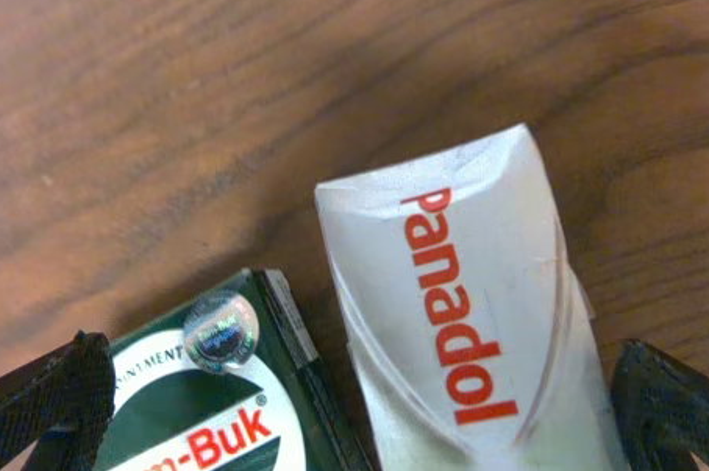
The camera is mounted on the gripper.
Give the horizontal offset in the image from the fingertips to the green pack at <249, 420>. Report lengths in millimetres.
Around 23 millimetres to the left.

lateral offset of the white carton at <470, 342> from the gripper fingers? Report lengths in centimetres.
About 2.0 centimetres to the right, I think.

